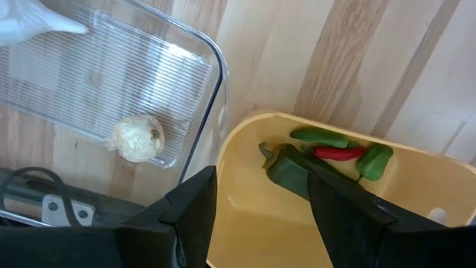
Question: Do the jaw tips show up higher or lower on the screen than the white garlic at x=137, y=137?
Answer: lower

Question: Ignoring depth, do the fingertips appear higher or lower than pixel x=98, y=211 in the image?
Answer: higher

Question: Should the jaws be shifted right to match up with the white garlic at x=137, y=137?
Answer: no

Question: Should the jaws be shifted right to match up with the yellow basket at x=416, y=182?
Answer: yes

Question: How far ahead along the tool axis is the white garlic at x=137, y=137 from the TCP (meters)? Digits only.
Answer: 0.094

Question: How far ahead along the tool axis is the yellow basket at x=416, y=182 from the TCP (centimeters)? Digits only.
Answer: 10.6

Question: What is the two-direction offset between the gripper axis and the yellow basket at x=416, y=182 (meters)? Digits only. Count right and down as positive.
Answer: [0.160, 0.065]

